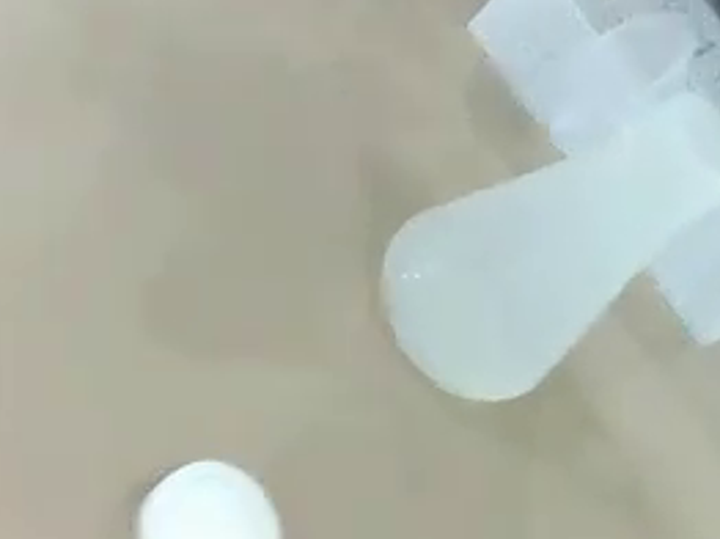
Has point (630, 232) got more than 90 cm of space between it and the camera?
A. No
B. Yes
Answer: A.
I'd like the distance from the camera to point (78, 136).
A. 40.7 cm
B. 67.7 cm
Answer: A.
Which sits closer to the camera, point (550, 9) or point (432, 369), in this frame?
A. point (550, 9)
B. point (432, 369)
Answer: B.
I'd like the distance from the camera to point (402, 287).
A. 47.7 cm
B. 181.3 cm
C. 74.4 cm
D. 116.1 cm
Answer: A.
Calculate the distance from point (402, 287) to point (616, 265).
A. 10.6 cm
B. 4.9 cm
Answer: A.
